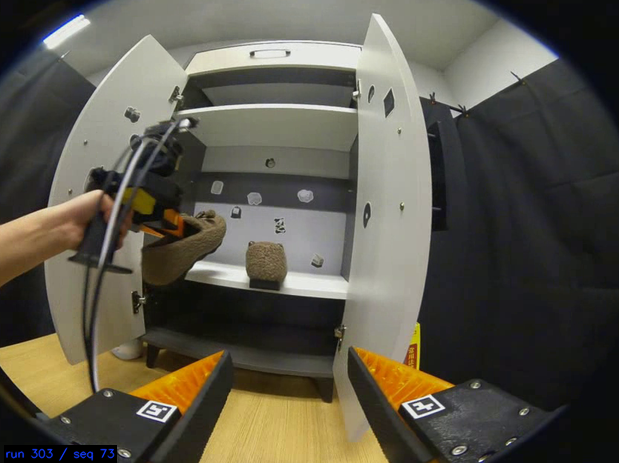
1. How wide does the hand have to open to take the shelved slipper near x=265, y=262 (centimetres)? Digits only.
7.0
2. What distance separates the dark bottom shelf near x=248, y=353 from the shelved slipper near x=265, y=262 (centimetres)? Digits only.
25.4
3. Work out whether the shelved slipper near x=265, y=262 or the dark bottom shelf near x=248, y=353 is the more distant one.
dark bottom shelf
